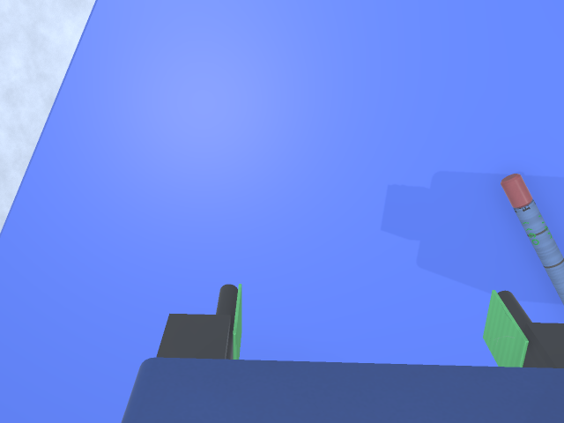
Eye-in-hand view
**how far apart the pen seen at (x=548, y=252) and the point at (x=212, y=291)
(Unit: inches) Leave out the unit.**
6.5

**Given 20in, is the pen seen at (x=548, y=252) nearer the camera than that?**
Yes

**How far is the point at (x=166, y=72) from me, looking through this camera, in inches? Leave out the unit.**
11.3

